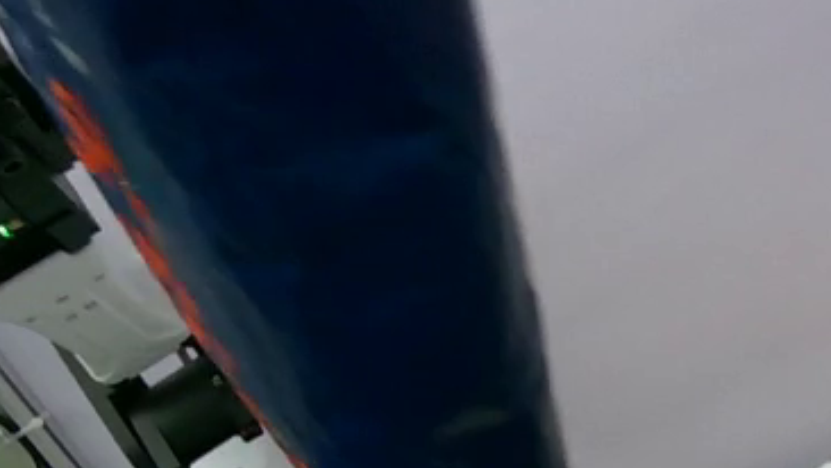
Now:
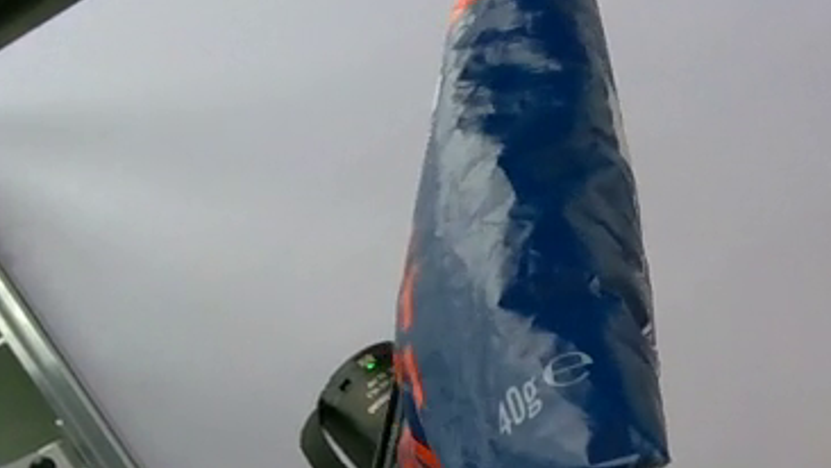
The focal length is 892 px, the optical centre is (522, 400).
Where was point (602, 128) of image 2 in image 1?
moved
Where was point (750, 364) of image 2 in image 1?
[658, 164]
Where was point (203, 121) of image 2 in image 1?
out of view
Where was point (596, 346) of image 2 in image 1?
moved
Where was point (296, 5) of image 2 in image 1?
out of view
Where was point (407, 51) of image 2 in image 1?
out of view
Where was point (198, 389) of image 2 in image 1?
out of view
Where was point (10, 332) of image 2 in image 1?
out of view
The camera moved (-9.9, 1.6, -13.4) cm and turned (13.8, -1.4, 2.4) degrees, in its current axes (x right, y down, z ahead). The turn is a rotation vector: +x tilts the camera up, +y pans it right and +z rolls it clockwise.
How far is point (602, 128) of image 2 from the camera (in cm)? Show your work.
Same point in image 1: it moved, so can't triangulate
Depth ≈ 10.9 cm
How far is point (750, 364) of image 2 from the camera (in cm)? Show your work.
Same point in image 1: (658, 164)
Lens distortion: small
Without the rotation = (658, 164) rotated by (-13.8, 1.4, -2.4) degrees = (670, 378)
Disparity in x = 670 − 750 = -80 px
Pixels from centre = 670 − 522 = 148 px
Depth = (focal length × move right − pixels from centre × move ahead) / disparity = (892 × (-9.9) − 148 × (-13.4)) / (-80) = (-8830.8 − (-1983.2)) / (-80) = -6847.6 / (-80) = 85.6 cm
